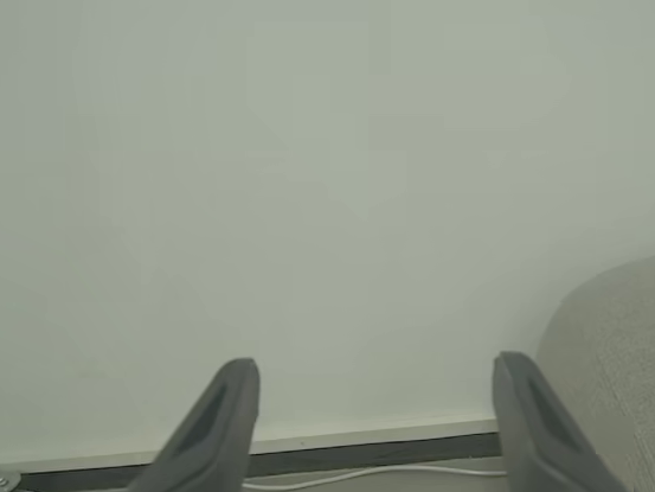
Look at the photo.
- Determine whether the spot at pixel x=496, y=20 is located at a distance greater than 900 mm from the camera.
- no
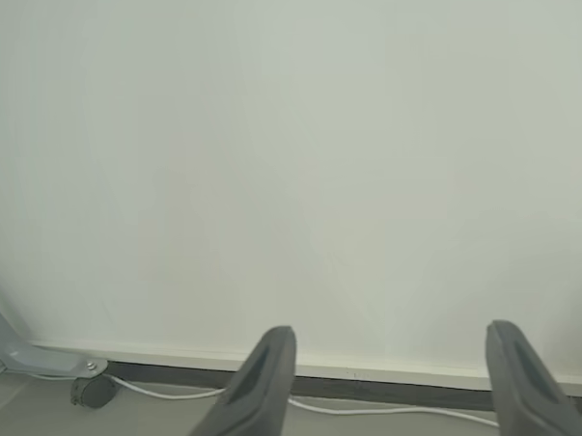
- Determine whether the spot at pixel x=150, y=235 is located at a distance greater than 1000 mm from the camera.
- no
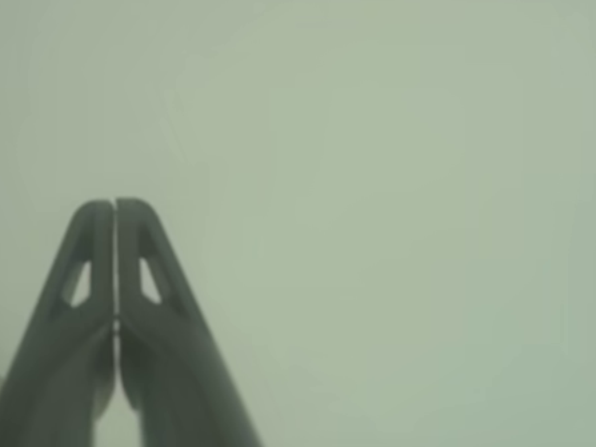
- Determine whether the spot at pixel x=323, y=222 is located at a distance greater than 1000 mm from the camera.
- no
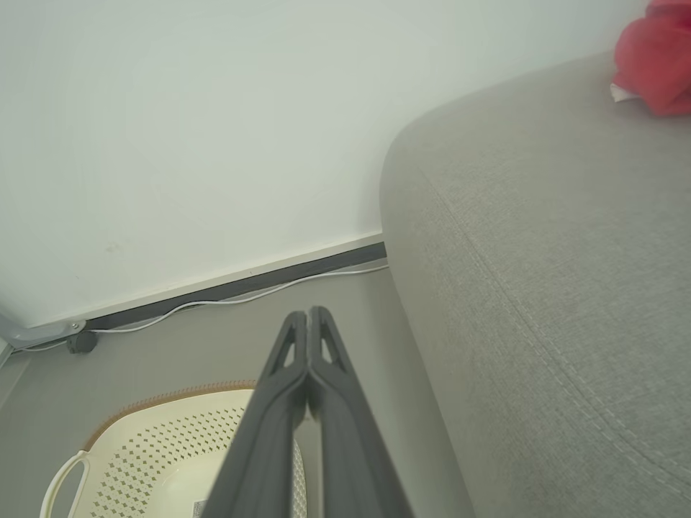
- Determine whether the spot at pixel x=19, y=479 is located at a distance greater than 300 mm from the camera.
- yes
